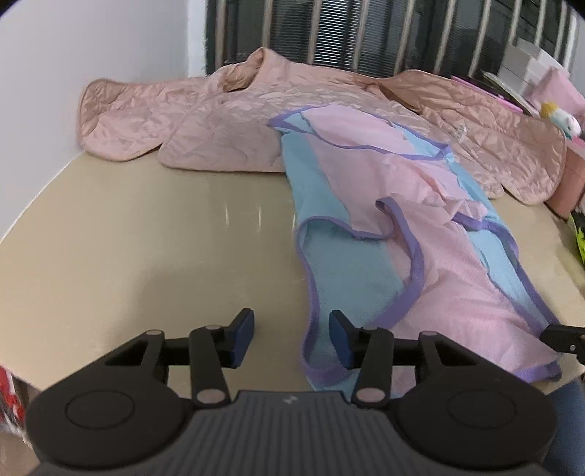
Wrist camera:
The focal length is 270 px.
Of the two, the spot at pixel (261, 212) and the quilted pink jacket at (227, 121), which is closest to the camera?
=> the spot at pixel (261, 212)
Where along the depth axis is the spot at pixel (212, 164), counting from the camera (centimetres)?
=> 29.5 cm
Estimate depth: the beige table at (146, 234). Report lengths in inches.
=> 8.7 in
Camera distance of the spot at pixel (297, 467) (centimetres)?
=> 3.8 cm
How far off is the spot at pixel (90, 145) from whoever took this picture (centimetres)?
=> 32.4 cm
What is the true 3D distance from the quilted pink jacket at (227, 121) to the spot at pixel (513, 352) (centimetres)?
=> 45.5 cm
